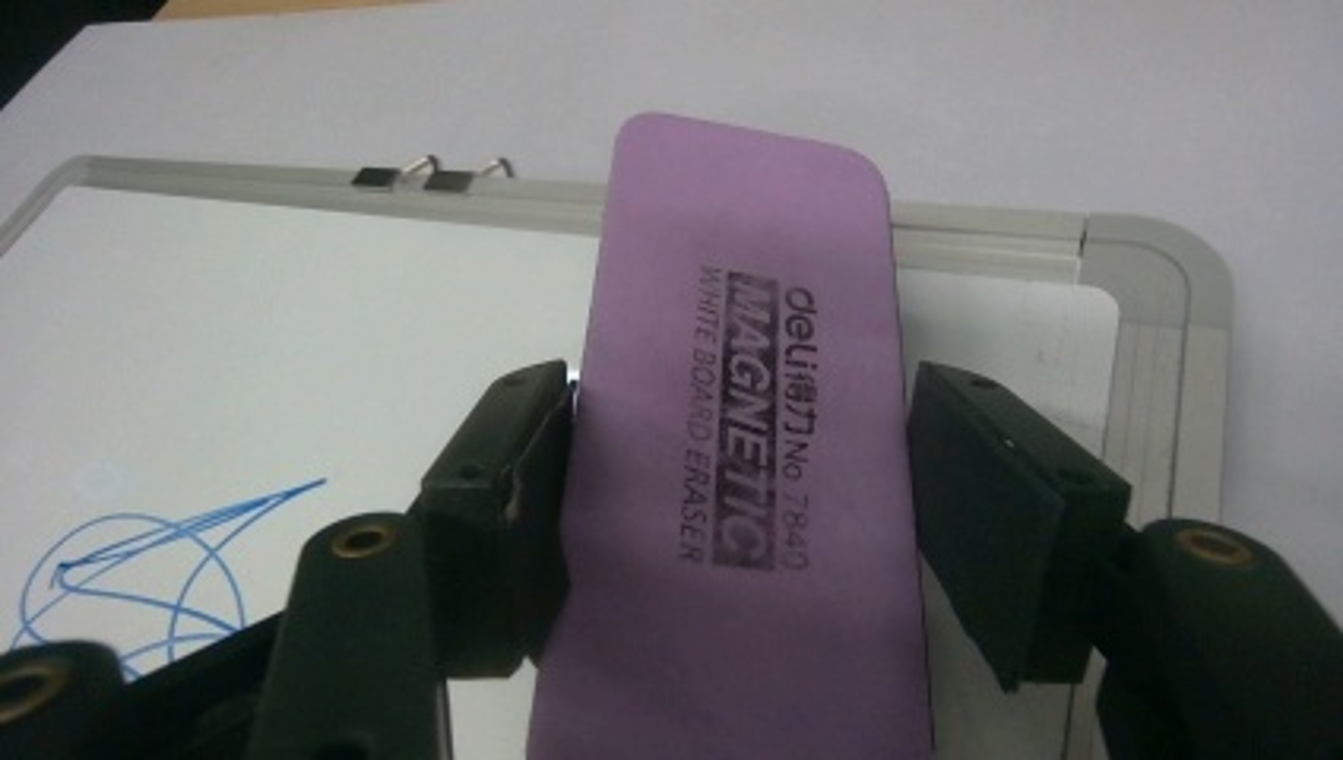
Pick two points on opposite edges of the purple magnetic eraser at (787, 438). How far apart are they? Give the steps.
Actual span ≈ 4.1 cm
Edge pixels: (574, 438), (904, 438)
Span in the image = 904 - 574 = 330 px
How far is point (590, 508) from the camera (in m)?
0.080
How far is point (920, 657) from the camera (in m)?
0.077
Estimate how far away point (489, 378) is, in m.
0.176
